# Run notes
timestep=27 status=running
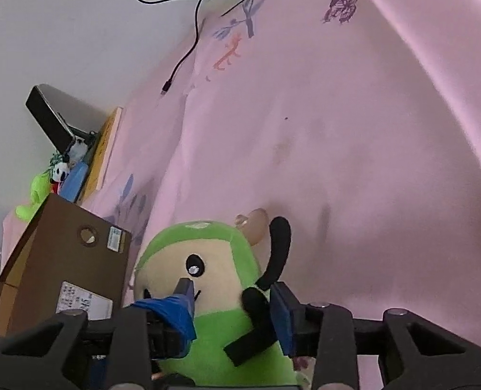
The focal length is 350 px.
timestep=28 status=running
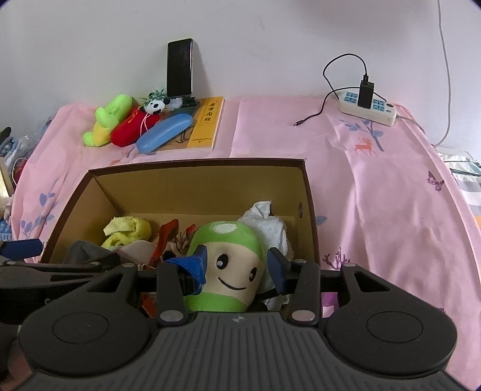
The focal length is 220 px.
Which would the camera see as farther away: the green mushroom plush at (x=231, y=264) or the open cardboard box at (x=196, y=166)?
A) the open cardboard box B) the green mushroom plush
A) the open cardboard box
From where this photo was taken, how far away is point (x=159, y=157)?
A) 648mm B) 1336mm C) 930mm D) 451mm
D) 451mm
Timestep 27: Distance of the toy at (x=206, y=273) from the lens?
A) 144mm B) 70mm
A) 144mm
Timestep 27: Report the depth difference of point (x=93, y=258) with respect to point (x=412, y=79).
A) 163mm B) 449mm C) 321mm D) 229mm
A) 163mm
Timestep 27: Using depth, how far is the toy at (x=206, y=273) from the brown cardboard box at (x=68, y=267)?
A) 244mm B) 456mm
A) 244mm
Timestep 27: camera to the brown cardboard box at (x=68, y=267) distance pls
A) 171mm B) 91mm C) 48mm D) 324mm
D) 324mm
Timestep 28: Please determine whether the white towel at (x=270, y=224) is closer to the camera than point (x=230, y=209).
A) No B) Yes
B) Yes
